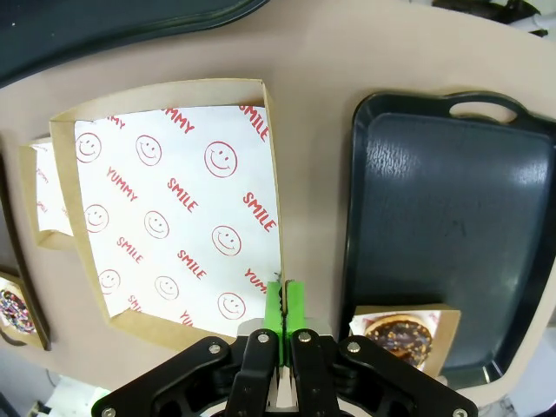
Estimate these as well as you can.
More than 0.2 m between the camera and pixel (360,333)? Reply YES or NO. YES.
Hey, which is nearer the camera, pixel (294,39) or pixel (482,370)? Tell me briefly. Should be pixel (294,39).
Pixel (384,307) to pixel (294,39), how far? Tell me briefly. ~0.299 m
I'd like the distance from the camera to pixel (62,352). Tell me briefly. The camera is 0.463 m from pixel (62,352).
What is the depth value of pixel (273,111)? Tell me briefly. Estimated at 0.296 m.
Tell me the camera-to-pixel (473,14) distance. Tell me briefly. It's roughly 0.240 m from the lens.
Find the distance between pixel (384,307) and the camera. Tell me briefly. Estimated at 0.333 m.
